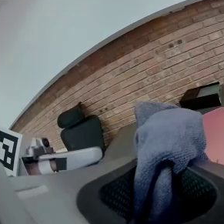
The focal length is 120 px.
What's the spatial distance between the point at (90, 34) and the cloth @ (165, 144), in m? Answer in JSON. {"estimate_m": 0.926}
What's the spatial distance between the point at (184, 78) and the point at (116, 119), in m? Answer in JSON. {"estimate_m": 0.695}
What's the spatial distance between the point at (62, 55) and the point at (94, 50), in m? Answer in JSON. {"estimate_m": 0.288}
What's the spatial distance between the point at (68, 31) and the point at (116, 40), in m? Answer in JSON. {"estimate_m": 0.397}
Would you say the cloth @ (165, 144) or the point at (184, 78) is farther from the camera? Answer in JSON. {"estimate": "point at (184, 78)"}
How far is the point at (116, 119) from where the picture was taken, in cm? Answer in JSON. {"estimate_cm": 110.3}
